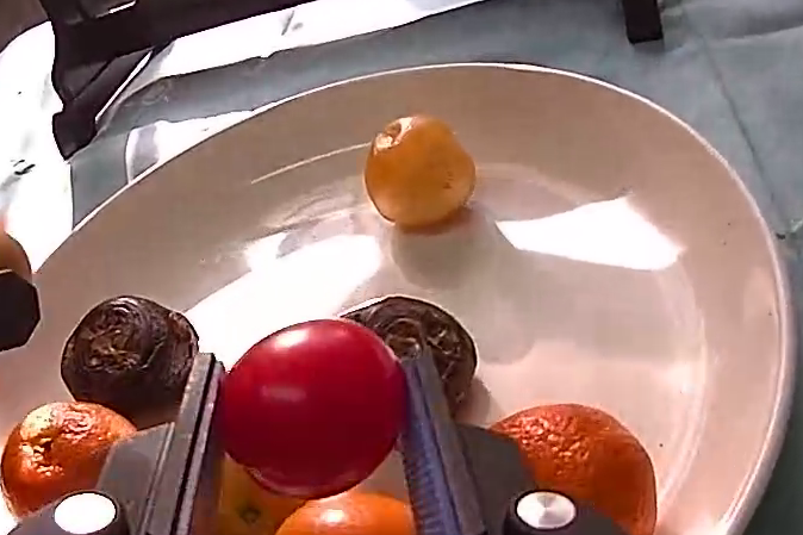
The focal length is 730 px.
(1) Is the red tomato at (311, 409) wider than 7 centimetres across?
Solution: no
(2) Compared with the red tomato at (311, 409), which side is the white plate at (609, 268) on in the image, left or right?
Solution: right
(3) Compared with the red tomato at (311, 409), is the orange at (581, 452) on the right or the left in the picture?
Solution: right
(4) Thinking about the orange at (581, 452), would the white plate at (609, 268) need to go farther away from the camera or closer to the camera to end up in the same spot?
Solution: closer
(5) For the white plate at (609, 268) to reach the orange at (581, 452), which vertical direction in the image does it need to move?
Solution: down
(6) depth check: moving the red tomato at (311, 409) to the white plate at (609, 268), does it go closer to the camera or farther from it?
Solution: farther
